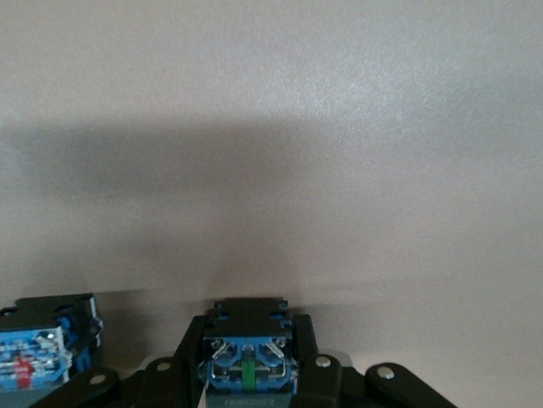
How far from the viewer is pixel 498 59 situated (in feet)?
0.463

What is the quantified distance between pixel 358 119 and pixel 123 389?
0.129m

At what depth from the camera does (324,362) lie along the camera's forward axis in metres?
0.115

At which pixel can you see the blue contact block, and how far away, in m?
(250, 372), 0.131 m

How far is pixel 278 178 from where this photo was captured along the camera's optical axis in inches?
5.85

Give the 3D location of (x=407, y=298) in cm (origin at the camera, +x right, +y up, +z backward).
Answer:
(6.3, -4.4, -16.2)

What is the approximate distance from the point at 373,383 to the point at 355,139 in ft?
0.298

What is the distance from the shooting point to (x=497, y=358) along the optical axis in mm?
170

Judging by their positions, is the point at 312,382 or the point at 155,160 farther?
the point at 155,160

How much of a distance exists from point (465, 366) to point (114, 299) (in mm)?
170

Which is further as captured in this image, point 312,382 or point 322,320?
point 322,320

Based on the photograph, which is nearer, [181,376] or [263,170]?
[181,376]

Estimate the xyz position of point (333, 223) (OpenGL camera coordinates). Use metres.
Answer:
(0.027, -0.008, -0.153)

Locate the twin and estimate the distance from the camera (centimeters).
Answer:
[26,359], 13.0 centimeters

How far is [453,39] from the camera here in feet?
0.456

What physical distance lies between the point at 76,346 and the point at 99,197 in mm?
60

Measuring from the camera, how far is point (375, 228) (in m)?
0.154

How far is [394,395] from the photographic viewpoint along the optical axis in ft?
0.319

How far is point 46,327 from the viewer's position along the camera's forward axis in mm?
130
